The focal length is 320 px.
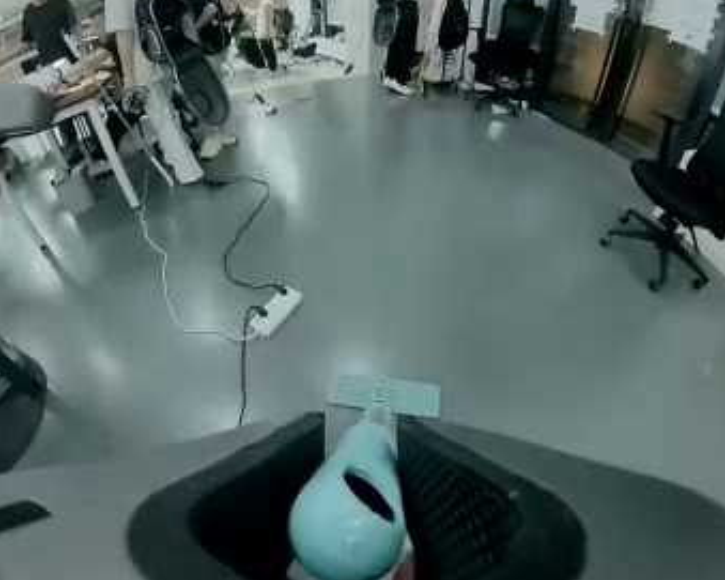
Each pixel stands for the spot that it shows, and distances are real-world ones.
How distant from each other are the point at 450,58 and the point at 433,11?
514mm

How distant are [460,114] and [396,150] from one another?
42.17 inches

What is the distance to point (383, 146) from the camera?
87.60 inches

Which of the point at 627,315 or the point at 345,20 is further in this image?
the point at 345,20

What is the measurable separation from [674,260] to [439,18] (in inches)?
112.70

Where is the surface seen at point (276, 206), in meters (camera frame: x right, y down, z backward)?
(-0.484, -0.463, -1.745)

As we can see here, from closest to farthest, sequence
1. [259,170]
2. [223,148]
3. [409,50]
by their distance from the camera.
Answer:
1. [259,170]
2. [223,148]
3. [409,50]

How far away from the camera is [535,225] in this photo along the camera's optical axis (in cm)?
164.3

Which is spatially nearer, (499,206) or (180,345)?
(180,345)

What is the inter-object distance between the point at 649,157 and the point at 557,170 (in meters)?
1.113

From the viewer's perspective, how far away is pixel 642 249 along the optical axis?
4.991 feet

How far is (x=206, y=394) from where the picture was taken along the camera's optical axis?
1059 millimetres

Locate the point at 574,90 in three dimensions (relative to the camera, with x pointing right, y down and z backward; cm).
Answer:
(203.7, -186.7, -239.2)

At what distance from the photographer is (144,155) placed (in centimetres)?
225.4

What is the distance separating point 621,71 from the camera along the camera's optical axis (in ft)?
6.351

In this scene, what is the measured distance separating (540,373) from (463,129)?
216.8 cm

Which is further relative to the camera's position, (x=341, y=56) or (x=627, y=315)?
(x=341, y=56)

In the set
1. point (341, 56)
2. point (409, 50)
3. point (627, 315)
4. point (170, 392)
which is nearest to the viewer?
point (170, 392)

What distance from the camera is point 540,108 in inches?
109.49

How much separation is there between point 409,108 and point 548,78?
4.866 feet

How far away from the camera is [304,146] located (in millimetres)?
2220

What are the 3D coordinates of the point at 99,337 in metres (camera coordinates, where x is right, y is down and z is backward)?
(-1.128, 0.227, -1.185)

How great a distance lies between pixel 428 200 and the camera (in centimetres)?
178.2
